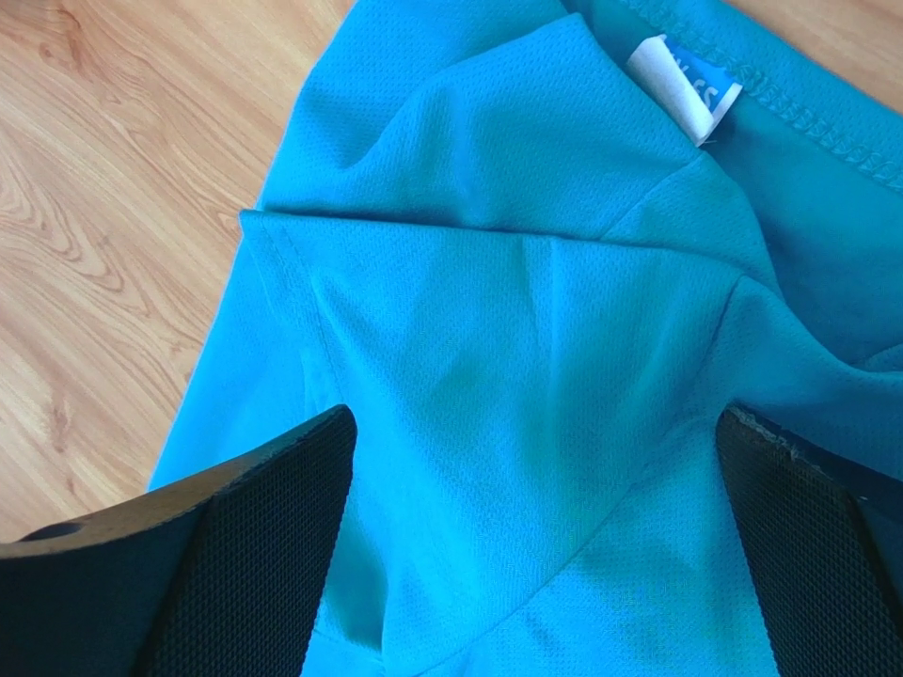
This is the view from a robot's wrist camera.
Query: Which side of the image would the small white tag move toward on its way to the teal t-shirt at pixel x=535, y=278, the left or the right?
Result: left
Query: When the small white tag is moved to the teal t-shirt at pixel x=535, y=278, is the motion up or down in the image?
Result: down
